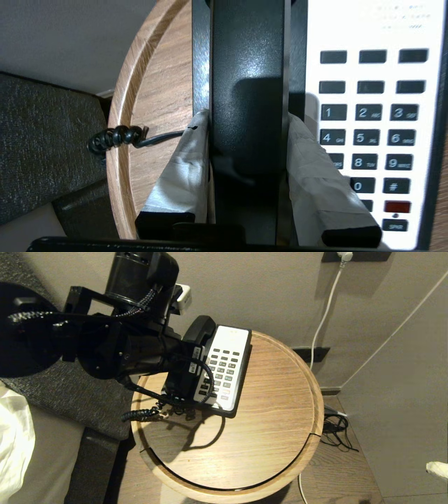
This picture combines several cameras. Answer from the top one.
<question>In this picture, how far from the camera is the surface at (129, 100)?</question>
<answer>207 millimeters</answer>
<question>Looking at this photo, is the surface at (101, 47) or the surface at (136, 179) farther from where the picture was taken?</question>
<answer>the surface at (101, 47)</answer>
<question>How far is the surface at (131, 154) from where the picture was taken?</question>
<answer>211 millimeters</answer>
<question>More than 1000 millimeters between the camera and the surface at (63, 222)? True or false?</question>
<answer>false</answer>
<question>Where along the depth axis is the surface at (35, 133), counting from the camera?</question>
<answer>432 millimeters</answer>
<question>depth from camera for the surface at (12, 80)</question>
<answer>421 millimeters</answer>
